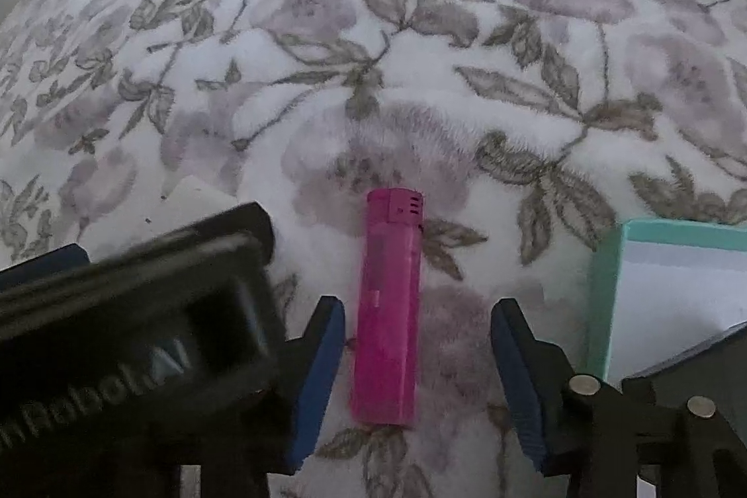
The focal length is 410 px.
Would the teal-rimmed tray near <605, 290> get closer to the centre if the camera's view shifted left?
no
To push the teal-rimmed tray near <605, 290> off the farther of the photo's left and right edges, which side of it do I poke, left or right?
right
